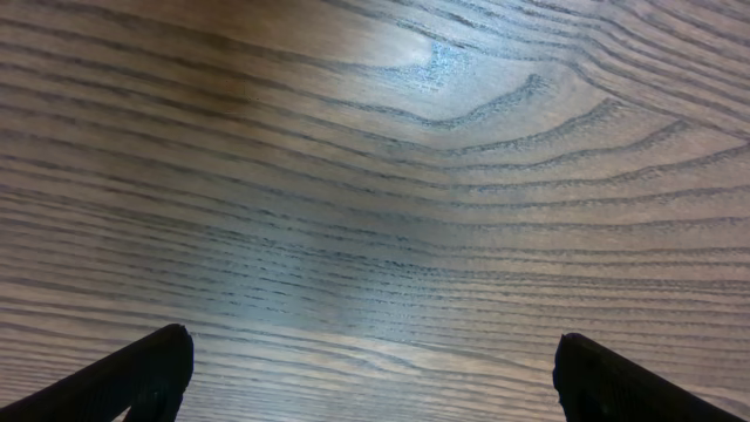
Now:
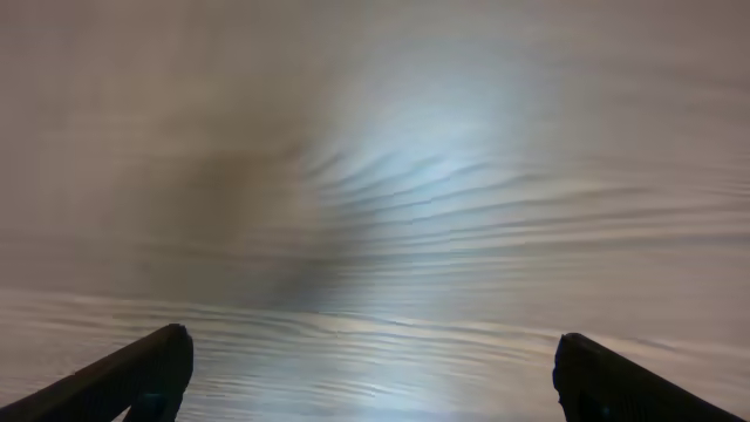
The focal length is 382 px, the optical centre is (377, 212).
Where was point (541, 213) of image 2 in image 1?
out of view
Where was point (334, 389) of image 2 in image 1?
out of view
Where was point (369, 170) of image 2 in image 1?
[596, 122]
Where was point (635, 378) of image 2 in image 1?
on the gripper
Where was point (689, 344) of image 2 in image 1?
out of view
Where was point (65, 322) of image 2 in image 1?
out of view
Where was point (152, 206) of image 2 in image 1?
[141, 128]
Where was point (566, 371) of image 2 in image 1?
on the gripper
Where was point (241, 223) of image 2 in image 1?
[325, 187]
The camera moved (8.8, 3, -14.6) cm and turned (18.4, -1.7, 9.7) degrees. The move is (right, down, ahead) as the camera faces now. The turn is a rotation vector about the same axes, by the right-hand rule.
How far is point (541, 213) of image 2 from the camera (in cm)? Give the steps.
In image 1: out of view, so can't triangulate
Depth by eye: about 30.6 cm
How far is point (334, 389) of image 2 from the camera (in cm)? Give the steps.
In image 1: out of view, so can't triangulate
Depth by eye: about 29.9 cm
